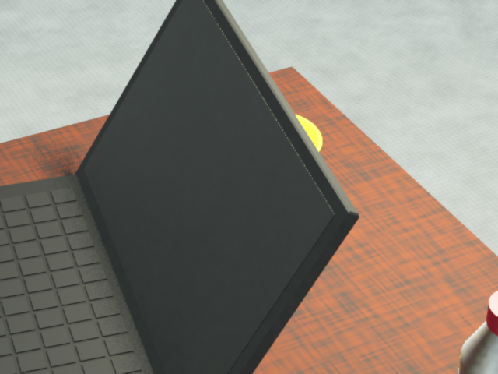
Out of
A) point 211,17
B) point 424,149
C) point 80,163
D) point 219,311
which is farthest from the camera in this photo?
point 424,149

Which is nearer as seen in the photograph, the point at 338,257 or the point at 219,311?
the point at 219,311

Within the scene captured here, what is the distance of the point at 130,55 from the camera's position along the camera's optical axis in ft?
8.04

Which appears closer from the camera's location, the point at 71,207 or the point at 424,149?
the point at 71,207

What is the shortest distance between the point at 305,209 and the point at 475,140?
147.5 centimetres

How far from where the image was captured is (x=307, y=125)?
1148 mm

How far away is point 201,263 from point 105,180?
0.17 metres

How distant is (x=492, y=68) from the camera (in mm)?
2450

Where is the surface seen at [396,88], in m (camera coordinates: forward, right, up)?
(2.388, 0.243, 0.162)

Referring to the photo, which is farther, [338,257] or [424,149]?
[424,149]

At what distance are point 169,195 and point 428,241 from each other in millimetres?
208

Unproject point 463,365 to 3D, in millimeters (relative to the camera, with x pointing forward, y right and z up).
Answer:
(820, 121, -101)

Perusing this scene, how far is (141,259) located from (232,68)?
143mm

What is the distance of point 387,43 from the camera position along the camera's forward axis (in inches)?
98.77

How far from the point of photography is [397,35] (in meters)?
2.53

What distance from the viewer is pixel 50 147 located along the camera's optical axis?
3.754ft

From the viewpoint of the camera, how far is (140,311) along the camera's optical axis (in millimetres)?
956

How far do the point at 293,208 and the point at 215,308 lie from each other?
0.09 metres

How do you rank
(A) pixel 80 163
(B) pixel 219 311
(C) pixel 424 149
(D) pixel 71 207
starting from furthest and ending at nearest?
(C) pixel 424 149 → (A) pixel 80 163 → (D) pixel 71 207 → (B) pixel 219 311

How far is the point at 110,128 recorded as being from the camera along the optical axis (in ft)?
3.50

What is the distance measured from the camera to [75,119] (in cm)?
228.6

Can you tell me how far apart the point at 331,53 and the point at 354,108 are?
0.579 feet

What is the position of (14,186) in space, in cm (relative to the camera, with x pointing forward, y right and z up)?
(108.0, -17.5, 0.0)
